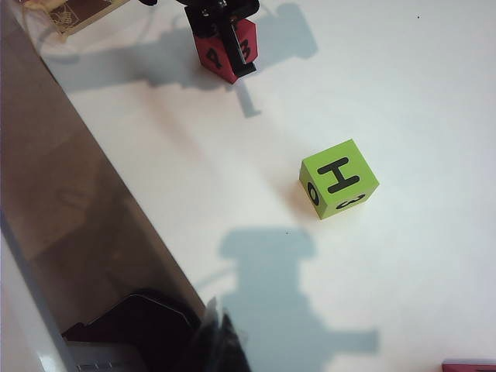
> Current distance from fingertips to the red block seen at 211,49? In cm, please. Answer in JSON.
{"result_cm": 34.5}
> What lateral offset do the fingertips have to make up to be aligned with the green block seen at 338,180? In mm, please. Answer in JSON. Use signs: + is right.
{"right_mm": 82}
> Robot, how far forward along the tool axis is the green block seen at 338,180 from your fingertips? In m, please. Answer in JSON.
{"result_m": 0.211}
